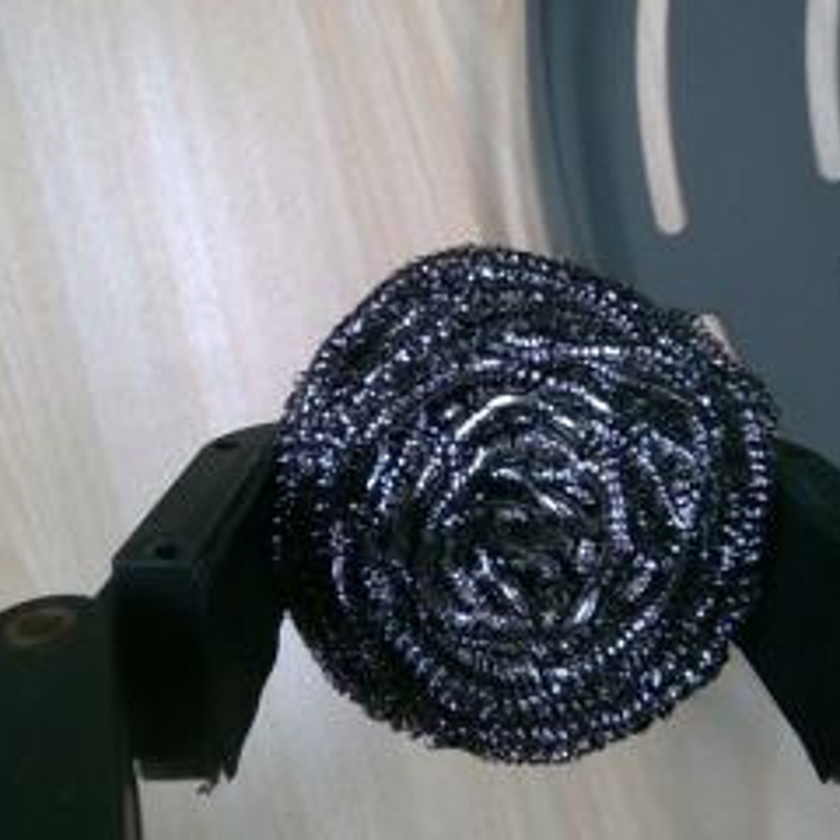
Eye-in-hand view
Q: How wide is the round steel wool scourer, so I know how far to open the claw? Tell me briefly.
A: Around 47 millimeters across.
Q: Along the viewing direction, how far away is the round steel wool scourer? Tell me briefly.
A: About 66 millimeters from the camera.
